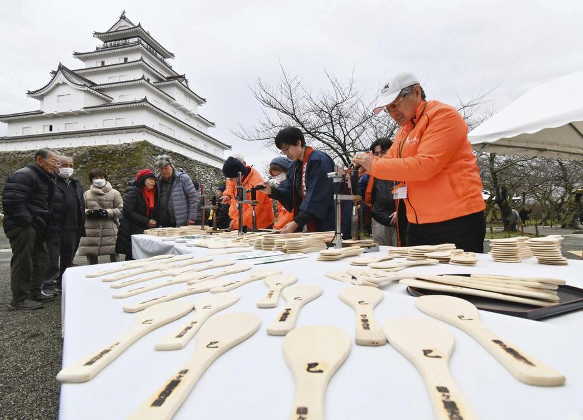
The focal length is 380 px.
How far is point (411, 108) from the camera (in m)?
1.769
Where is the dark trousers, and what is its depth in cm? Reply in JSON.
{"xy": [451, 232], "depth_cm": 167.1}
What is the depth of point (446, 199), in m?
1.622
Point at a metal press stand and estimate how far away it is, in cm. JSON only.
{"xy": [346, 195], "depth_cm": 177.5}
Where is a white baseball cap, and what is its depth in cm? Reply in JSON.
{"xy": [394, 88], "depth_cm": 172.4}
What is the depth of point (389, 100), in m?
1.728
